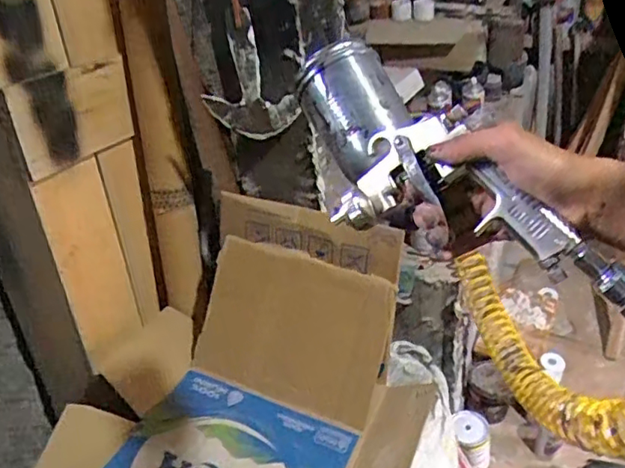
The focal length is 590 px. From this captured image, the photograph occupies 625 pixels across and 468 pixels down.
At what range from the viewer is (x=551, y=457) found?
58.65 inches

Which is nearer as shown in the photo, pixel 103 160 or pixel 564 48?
pixel 103 160

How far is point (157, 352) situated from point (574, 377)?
1288mm

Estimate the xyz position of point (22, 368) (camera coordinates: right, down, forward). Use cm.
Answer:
(-59.9, 27.8, 122.3)

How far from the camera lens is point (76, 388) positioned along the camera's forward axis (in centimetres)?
134.1

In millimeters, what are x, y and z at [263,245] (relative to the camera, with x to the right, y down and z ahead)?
(-91, 21, 1084)

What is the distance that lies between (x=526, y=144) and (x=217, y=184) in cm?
99.4

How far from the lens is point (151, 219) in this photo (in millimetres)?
1176

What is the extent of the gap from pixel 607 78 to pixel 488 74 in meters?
0.423

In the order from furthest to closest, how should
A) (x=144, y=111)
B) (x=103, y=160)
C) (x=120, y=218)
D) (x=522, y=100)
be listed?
1. (x=522, y=100)
2. (x=120, y=218)
3. (x=103, y=160)
4. (x=144, y=111)

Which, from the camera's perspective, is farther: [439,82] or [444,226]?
[439,82]

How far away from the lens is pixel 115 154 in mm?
1149

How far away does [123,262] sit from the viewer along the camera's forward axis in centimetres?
128.9

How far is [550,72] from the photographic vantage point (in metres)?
2.071

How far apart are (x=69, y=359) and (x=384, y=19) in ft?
4.774

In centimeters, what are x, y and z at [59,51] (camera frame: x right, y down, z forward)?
(-43.4, -31.4, 101.4)

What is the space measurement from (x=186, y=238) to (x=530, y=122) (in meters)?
1.325

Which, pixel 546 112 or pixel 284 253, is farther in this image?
pixel 546 112

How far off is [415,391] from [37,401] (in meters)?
0.809

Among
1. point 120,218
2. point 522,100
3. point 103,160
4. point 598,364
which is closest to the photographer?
point 103,160

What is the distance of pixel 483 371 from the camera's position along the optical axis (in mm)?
1565

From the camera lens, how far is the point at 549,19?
207.2 cm

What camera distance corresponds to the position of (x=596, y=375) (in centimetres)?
176.9
